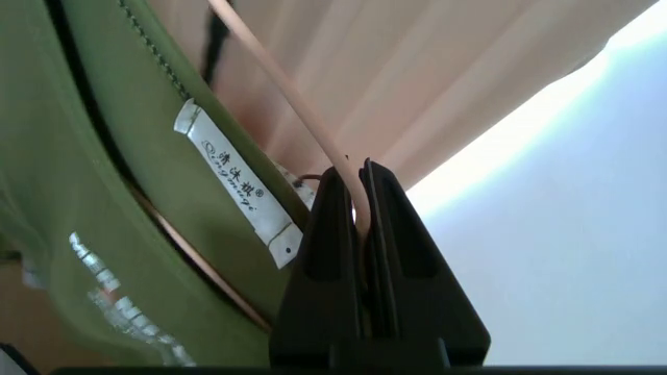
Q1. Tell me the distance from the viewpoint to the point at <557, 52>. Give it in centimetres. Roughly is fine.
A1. 77 centimetres, roughly.

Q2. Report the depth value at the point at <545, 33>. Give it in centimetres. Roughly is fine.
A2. The depth is 74 centimetres.

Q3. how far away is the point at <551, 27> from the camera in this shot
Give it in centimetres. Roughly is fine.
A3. About 73 centimetres from the camera.

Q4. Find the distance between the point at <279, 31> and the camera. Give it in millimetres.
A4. It's roughly 774 millimetres from the lens.

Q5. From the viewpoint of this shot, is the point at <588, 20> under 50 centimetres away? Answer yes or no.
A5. no

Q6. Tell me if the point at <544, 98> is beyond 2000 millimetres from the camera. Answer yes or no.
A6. no

